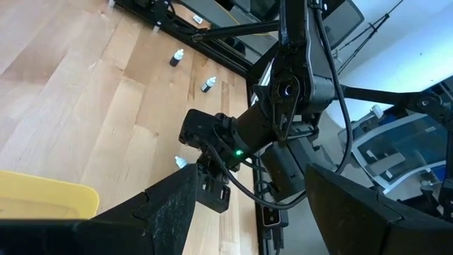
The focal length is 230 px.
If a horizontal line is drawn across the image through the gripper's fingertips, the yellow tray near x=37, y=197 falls below it.
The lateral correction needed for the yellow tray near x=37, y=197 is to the left.
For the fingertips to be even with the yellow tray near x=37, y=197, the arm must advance 13.9cm.
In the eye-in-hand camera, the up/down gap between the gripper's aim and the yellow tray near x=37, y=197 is 12.0cm down.
